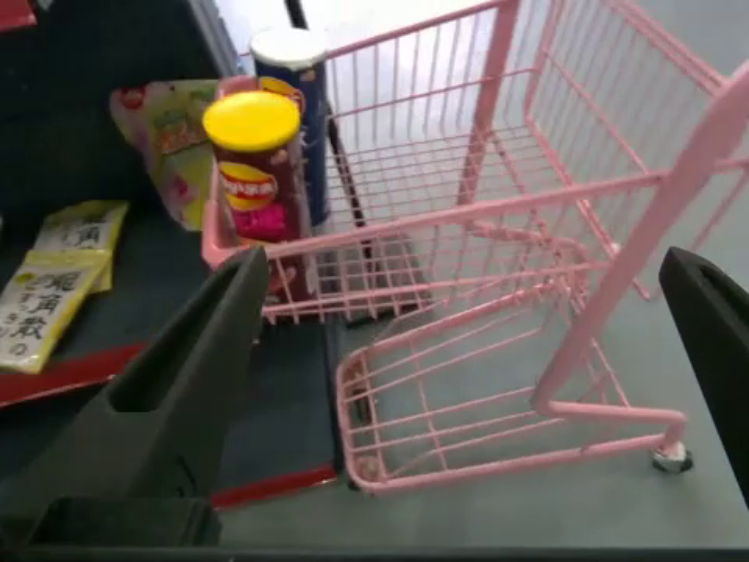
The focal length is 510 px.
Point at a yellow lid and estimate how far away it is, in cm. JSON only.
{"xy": [248, 119], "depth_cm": 36.9}
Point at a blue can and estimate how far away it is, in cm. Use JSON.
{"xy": [287, 47], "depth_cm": 45.4}
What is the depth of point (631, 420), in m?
0.79
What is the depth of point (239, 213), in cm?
41.3
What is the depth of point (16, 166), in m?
0.74
